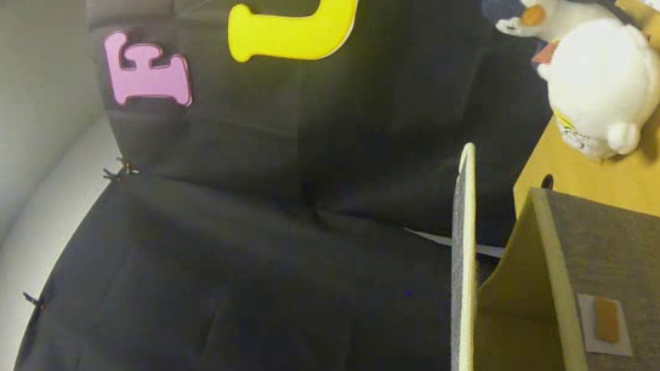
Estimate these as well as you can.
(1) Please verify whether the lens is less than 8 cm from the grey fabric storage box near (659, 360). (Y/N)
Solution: N
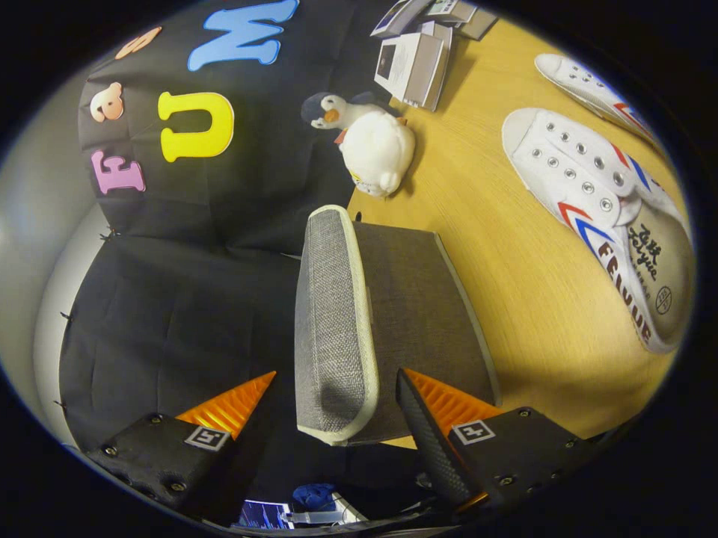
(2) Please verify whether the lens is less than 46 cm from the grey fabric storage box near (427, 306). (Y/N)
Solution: Y
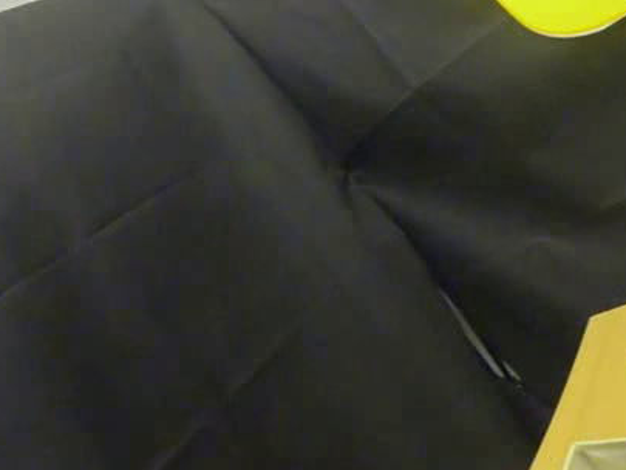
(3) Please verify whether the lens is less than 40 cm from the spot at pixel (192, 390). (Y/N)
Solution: N
